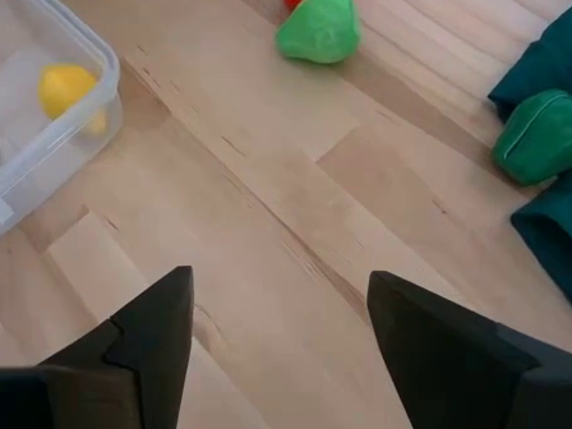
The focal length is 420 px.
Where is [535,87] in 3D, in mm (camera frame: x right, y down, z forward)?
(163, -84, 294)

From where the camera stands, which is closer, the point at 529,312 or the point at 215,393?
the point at 215,393

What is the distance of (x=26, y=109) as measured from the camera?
0.308 meters

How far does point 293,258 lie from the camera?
275 millimetres

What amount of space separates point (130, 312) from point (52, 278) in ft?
0.762

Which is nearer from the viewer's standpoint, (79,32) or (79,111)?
(79,111)

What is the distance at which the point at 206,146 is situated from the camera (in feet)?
0.989

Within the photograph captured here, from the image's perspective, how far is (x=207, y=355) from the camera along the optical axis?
0.254 meters

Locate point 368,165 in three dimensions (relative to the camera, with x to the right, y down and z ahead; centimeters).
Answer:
(5.6, -3.4, 29.8)

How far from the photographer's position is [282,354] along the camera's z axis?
0.255 meters

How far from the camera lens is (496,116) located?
312 millimetres

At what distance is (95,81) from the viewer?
0.916 feet

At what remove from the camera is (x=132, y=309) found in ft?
0.252

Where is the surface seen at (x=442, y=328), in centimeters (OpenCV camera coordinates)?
(2.9, 2.1, 8.1)

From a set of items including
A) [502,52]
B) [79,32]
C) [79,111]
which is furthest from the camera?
[502,52]

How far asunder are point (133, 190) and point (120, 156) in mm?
31

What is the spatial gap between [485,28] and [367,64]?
0.318 feet

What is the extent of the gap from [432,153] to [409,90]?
0.054 metres

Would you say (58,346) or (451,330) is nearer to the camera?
(451,330)

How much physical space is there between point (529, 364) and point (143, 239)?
0.820 feet

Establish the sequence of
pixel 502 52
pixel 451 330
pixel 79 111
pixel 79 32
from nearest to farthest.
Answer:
pixel 451 330 < pixel 79 111 < pixel 79 32 < pixel 502 52

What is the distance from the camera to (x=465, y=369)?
0.247 feet

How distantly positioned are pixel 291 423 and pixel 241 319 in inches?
2.60
